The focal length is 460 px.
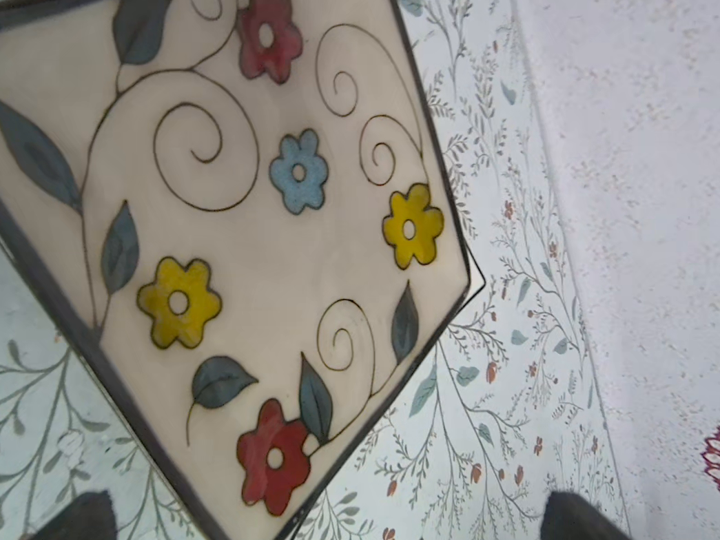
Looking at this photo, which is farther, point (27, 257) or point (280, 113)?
point (280, 113)

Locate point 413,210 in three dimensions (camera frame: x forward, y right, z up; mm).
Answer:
(275, 30, 33)

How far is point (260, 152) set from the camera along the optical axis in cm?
19.9

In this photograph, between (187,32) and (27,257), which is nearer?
(27,257)

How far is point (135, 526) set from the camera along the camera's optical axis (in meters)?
0.19

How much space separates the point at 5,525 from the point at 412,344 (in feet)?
0.64

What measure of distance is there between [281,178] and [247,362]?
0.08 meters

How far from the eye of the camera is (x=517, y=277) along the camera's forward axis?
0.42 meters

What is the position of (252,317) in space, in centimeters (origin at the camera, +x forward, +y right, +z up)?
(19.9, -4.8, -1.9)

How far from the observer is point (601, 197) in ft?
1.61

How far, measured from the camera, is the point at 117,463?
185 millimetres

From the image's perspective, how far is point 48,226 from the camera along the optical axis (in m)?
0.14

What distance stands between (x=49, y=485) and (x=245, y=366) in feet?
0.27

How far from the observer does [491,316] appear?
38.8cm

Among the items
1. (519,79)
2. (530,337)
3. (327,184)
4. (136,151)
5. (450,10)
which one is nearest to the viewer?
(136,151)

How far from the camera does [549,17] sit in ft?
1.40

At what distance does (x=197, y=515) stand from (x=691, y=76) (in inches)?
18.21

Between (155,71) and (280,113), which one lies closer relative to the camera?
(155,71)

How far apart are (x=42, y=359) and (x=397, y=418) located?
0.21 meters

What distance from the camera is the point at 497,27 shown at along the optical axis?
38.1 centimetres

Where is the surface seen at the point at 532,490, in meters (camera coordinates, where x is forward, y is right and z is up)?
(0.448, 0.158, -0.190)

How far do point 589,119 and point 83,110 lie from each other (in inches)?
17.63

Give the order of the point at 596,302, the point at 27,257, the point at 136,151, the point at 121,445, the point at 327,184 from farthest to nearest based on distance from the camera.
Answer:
the point at 596,302 > the point at 327,184 > the point at 121,445 > the point at 136,151 > the point at 27,257
